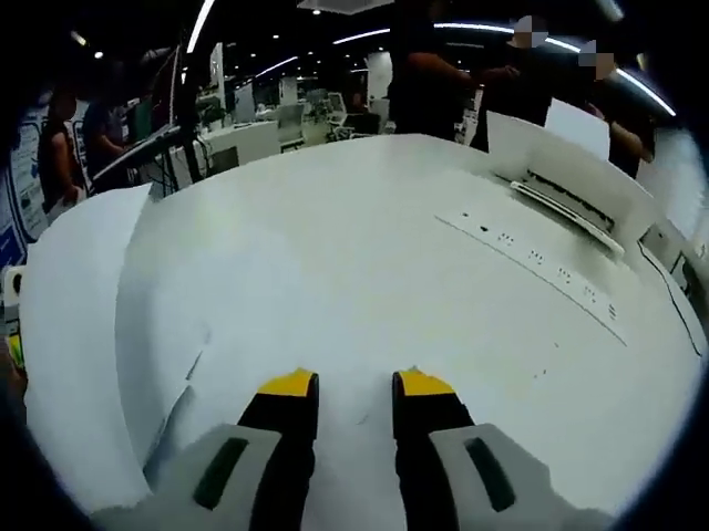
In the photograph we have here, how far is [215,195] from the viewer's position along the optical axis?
0.337 m

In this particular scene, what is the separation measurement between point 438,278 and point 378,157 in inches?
14.71

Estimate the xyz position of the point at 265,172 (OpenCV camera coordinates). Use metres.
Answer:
(-0.176, -0.193, 0.411)

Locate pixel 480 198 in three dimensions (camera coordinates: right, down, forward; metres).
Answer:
(0.194, -0.109, 0.311)

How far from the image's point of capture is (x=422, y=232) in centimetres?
23.3

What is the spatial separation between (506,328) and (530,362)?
3.3cm

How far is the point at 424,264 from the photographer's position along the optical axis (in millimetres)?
194

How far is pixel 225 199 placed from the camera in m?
0.318

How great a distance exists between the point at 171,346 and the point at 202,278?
0.075 metres

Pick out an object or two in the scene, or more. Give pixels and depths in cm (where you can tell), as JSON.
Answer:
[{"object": "long white power strip", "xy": [532, 259], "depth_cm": 20.0}, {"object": "white table", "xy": [620, 377]}]

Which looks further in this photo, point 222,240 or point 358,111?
point 358,111

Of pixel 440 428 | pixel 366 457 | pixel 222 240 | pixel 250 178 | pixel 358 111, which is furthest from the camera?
pixel 358 111

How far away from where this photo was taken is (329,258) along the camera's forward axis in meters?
0.202

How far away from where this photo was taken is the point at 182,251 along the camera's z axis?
0.218 metres

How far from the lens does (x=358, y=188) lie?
0.321 meters

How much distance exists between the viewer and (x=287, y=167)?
0.422 meters

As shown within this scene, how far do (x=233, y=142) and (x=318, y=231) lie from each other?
1.752m

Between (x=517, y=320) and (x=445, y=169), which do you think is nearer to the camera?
(x=517, y=320)
